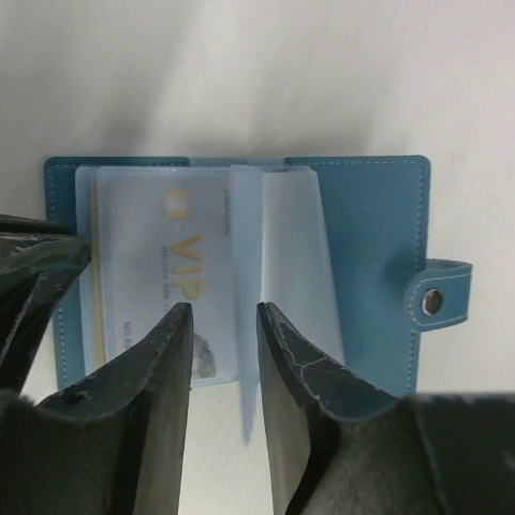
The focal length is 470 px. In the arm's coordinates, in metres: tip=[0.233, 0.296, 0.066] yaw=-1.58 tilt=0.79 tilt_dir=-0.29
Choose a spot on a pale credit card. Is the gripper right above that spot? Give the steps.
Pale credit card: at (173, 258)
Going straight down, the gripper lands at: (197, 287)
Offset right in the picture ≈ -0.010 m
Offset up in the picture ≈ 0.013 m
Picture right, in the arm's axes = (cos(yaw), sin(yaw)) = (cos(-1.58), sin(-1.58)) = (-0.009, -1.000)
Picture up, in the arm's axes = (-sin(yaw), cos(yaw)) = (1.000, -0.009)
Move = offset right · picture right + offset up · picture up = -0.010 · (-0.009, -1.000) + 0.013 · (1.000, -0.009) = (0.013, 0.010) m
New position = tip + move = (0.233, 0.296) + (0.013, 0.010) = (0.246, 0.306) m
Distance to move = √(0.013² + 0.010²) = 0.016 m
Lined up (within 0.02 m)? 0.016 < 0.02, so yes
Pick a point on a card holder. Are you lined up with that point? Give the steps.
Card holder: at (377, 236)
Going straight down, the gripper lands at: (197, 287)
Offset right in the picture ≈ 0.062 m
Offset up in the picture ≈ 0.022 m
Picture right, in the arm's axes = (cos(yaw), sin(yaw)) = (cos(-1.58), sin(-1.58)) = (-0.009, -1.000)
Picture up, in the arm's axes = (-sin(yaw), cos(yaw)) = (1.000, -0.009)
Move = offset right · picture right + offset up · picture up = 0.062 · (-0.009, -1.000) + 0.022 · (1.000, -0.009) = (0.021, -0.062) m
New position = tip + move = (0.233, 0.296) + (0.021, -0.062) = (0.254, 0.234) m
Distance to move = √(0.021² + (-0.062)²) = 0.065 m
Lined up (within 0.02 m)? 0.065 ≥ 0.02, so no
